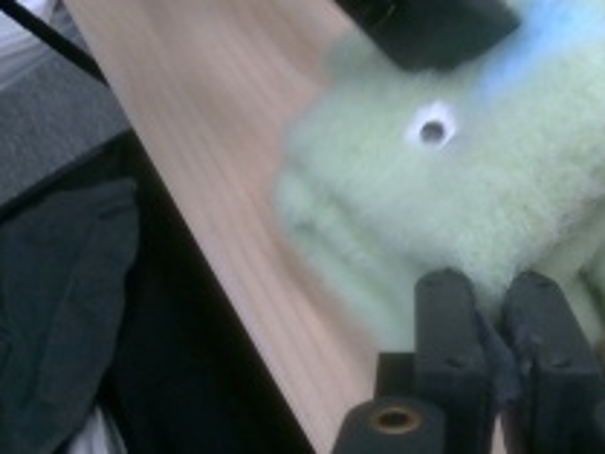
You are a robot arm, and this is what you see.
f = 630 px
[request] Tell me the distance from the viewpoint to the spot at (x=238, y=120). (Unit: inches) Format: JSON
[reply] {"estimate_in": 7.5}
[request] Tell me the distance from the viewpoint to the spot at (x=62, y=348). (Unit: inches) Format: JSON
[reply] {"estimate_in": 10.7}
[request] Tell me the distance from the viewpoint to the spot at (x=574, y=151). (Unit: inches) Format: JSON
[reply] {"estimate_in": 3.8}
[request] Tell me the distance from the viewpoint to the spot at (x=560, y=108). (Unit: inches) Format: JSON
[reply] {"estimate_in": 3.9}
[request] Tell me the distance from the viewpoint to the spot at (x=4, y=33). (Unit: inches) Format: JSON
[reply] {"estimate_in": 49.6}
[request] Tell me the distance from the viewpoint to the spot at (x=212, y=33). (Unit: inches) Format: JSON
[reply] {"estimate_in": 8.3}
